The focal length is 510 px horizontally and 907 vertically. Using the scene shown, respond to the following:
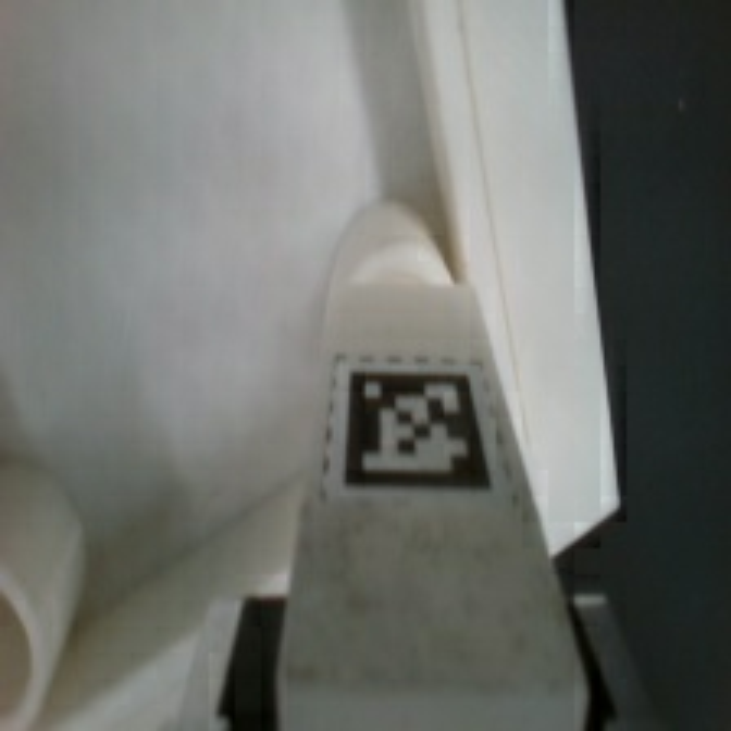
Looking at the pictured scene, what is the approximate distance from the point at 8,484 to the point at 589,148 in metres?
0.171

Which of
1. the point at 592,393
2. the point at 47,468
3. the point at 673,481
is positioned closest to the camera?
the point at 592,393

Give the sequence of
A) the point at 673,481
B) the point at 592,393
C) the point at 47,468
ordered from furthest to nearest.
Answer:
the point at 673,481 > the point at 47,468 > the point at 592,393

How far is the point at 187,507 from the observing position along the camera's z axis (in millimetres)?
156

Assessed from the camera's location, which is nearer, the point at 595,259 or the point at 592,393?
the point at 592,393

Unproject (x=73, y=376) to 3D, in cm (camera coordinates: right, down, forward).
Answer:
(-8.4, 0.3, 14.6)

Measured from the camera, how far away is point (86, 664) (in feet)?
0.491

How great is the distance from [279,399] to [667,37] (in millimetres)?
122

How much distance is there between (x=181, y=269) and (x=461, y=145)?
0.257 feet

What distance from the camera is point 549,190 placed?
11.8 centimetres

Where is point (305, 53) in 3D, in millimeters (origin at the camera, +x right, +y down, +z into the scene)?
(-17, -44, 133)

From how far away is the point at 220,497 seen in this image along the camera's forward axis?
0.514ft

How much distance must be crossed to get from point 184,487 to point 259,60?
7.4 centimetres

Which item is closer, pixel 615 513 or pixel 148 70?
pixel 148 70

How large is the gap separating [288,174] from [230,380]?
0.125 ft

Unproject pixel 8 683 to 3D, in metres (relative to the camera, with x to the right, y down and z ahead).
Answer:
(-0.100, 0.050, 0.142)

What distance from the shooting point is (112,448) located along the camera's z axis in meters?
0.151

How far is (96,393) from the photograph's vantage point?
5.80 inches

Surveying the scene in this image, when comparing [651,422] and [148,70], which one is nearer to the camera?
[148,70]

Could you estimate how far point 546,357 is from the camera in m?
0.127

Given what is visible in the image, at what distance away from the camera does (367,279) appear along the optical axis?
0.390 feet

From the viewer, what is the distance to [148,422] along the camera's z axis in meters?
0.150

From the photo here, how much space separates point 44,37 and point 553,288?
0.424 feet
